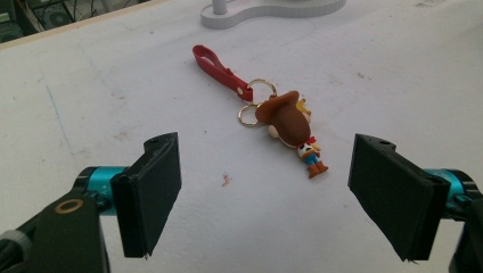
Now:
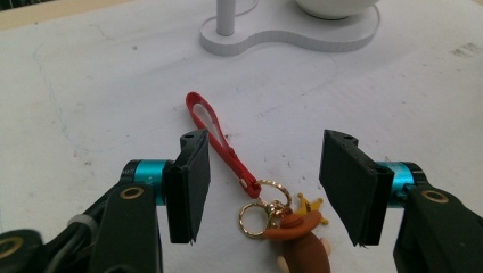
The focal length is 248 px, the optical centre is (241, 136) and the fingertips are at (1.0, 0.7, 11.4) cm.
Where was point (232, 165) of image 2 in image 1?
[229, 84]
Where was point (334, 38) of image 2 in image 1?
[309, 4]
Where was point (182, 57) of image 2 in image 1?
[188, 33]
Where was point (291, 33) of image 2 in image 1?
[273, 6]
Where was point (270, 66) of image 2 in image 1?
[258, 30]
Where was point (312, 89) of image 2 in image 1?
[294, 40]
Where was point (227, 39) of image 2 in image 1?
[222, 15]
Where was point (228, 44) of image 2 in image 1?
[223, 18]
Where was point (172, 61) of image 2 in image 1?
[180, 36]
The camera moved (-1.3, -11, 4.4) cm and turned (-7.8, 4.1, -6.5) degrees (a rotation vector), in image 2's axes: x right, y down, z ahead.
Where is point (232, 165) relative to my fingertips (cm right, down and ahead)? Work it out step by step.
Same point in image 1: (229, 84)
Lens distortion: small
Corrected for the turn = (229, 84) rotated by (7.8, -4.1, 6.5) degrees = (219, 45)
Parallax in y = 45 - 165 = -120 px
Pixels from centre = 45 - 136 = -91 px
Depth = (focal length * move down - pixels from centre * move ahead) / parallax = (248 * (-11) - (-91) * 4.4) / (-120) = (-2728 - (-400.4)) / (-120) = -2327.6 / (-120) = 19.4 cm
Right of the camera = (x - centre x) * depth / focal length = (232 - 241) * 19.4 / 248 = -0.7 cm
Down from the camera = (y - centre y) * depth / focal length = (165 - 136) * 19.4 / 248 = 2.3 cm
From the fingertips = (right, down, depth) - fingertips = (-0.7, 2.3, 19.4) - (1.0, 0.7, 11.4) = (-1.7, 1.6, 8.0) cm
Would closing now pinch that exact spot? no
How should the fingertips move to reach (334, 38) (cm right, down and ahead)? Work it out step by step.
Same point in image 1: (309, 4)
Lens distortion: small
Corrected for the turn = (309, 4) rotated by (7.8, -4.1, 6.5) degrees = (312, -31)
Parallax in y = -31 - 38 = -69 px
Pixels from centre = -31 - 136 = -167 px
Depth = (focal length * move down - pixels from centre * move ahead) / parallax = (248 * (-11) - (-167) * 4.4) / (-69) = (-2728 - (-734.8)) / (-69) = -1993.2 / (-69) = 28.9 cm
Right of the camera = (x - centre x) * depth / focal length = (334 - 241) * 28.9 / 248 = 10.8 cm
Down from the camera = (y - centre y) * depth / focal length = (38 - 136) * 28.9 / 248 = -11.4 cm
From the fingertips = (right, down, depth) - fingertips = (10.8, -11.4, 28.9) - (1.0, 0.7, 11.4) = (9.8, -12.1, 17.5) cm
Would closing now pinch that exact spot? no
